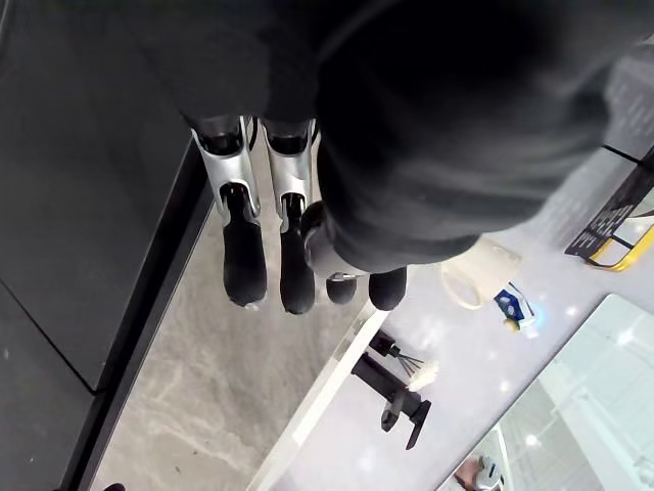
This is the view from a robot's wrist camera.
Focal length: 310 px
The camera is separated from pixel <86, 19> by 26.0 cm.
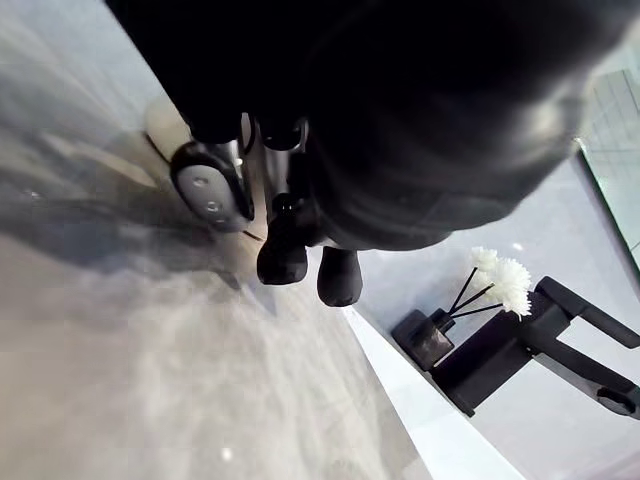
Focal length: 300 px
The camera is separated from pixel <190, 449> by 6.2 cm.
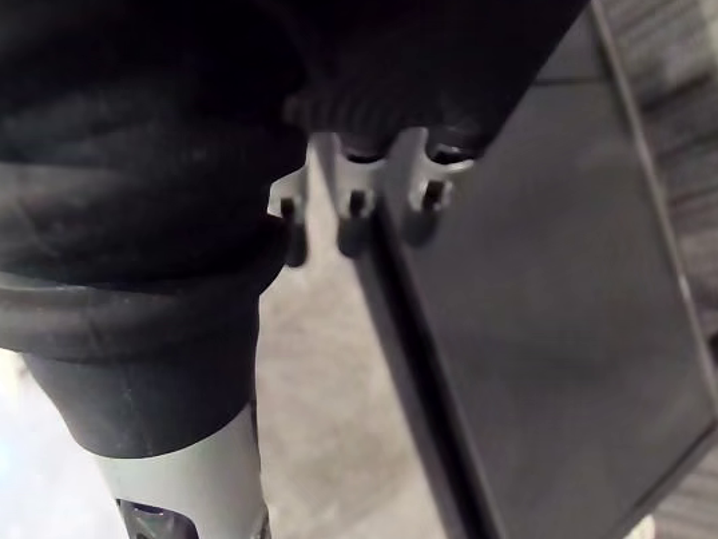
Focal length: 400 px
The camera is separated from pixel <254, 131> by 4.9 cm.
